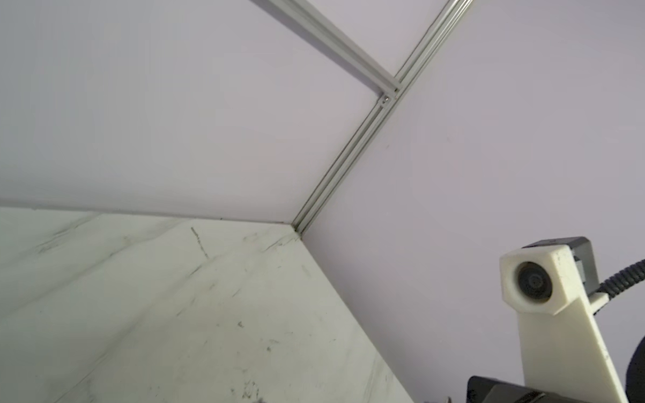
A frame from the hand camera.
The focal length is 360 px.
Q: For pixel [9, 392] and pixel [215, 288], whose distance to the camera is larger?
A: pixel [215, 288]
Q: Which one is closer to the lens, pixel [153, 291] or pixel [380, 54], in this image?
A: pixel [153, 291]
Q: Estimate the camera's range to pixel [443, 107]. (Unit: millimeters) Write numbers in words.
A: seven hundred forty-six millimetres
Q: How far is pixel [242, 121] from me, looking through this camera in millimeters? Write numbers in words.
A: six hundred thirty-eight millimetres
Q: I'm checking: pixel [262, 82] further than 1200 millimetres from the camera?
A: no
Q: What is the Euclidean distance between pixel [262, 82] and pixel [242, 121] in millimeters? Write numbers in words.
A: seventy-two millimetres
